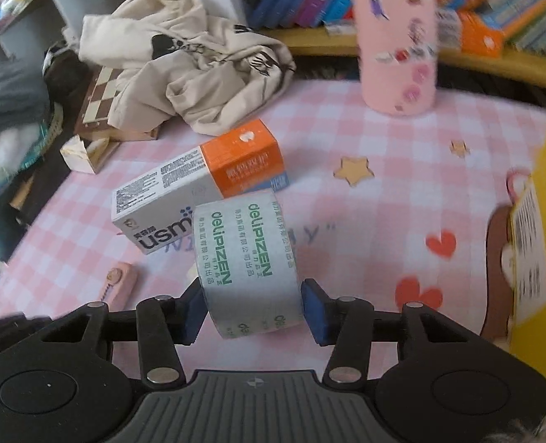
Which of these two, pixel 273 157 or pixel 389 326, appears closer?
pixel 389 326

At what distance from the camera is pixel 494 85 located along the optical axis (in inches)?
12.10

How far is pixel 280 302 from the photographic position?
0.129 metres

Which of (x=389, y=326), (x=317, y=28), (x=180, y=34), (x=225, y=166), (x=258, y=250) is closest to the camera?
(x=389, y=326)

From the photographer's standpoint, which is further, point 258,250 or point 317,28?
point 317,28

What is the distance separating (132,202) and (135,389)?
205 mm

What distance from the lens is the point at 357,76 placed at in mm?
366

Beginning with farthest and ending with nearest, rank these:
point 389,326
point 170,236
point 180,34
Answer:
1. point 180,34
2. point 170,236
3. point 389,326

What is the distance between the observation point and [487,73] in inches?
12.06

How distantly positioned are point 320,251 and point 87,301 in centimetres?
21.7

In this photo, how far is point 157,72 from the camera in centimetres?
31.4

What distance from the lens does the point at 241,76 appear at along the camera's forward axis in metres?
0.358

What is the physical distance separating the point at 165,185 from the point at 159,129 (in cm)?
18.8

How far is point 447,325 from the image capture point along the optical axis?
0.249ft

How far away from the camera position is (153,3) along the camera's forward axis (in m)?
0.330

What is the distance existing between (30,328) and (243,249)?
0.618 feet

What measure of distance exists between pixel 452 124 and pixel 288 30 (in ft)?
0.910

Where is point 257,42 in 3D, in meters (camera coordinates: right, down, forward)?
(-0.016, -0.214, 0.328)

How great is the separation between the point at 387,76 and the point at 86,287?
1.178ft

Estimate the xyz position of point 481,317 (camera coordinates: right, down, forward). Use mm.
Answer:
(142, 65, 167)

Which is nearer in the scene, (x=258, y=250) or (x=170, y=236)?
(x=258, y=250)

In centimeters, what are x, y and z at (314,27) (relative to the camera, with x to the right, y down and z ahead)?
(6.6, -28.4, 39.0)

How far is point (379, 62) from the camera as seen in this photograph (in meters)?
0.259
